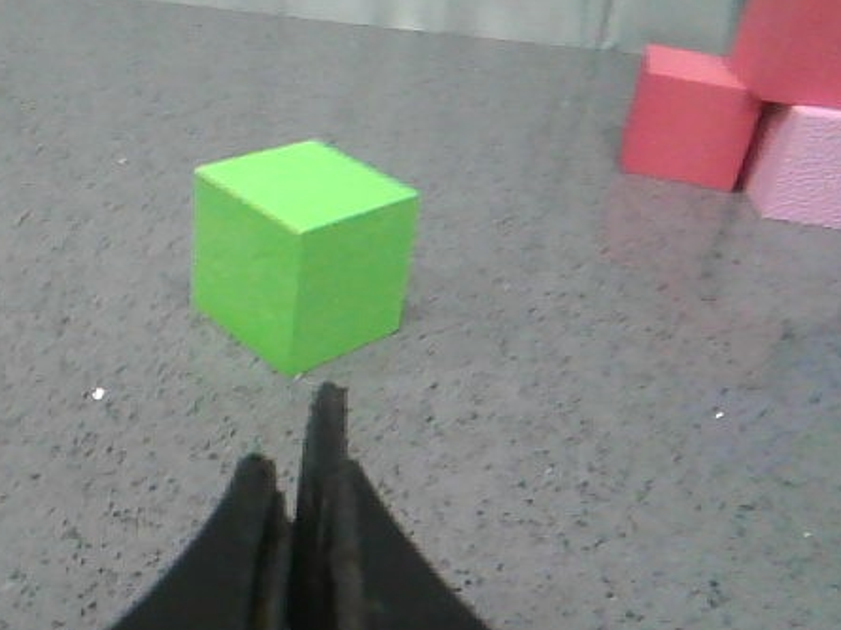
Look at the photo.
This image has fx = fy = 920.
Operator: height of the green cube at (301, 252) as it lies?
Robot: approximately 0.061 m
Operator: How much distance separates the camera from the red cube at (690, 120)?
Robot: approximately 0.514 m
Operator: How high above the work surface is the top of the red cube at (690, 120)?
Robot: approximately 0.059 m
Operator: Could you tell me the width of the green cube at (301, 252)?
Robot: approximately 0.082 m
